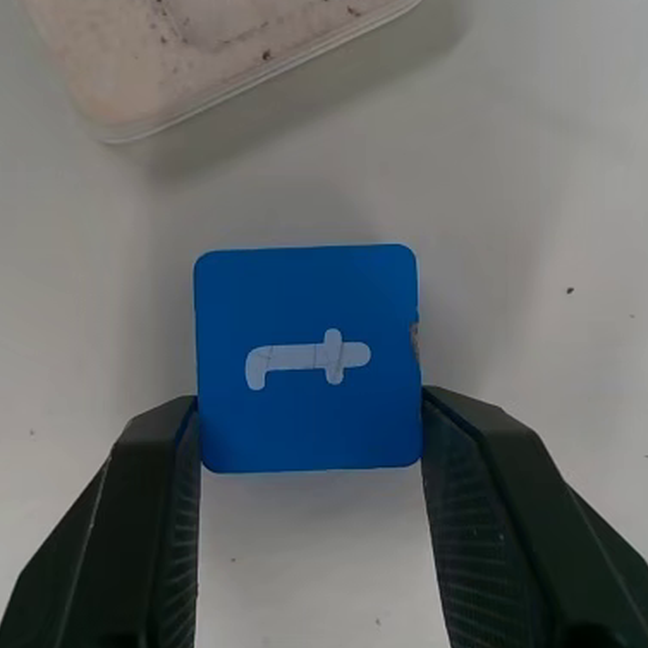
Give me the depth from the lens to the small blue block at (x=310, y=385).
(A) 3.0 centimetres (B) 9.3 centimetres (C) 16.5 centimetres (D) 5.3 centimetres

(B)

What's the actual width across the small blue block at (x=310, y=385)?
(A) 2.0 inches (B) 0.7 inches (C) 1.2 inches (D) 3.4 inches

(C)

